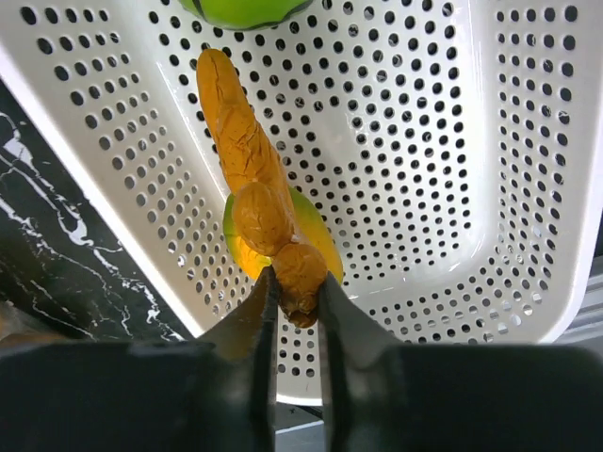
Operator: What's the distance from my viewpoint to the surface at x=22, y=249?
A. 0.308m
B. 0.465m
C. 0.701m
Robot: A
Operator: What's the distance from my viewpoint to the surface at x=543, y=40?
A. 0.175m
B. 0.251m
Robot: A
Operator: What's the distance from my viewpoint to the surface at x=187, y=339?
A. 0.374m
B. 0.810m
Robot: A
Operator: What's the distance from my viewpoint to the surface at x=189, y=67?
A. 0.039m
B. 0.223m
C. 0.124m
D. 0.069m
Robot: B
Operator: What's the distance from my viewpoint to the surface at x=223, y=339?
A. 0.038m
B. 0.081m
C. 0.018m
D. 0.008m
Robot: B
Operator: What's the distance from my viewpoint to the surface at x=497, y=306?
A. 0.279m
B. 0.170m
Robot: A
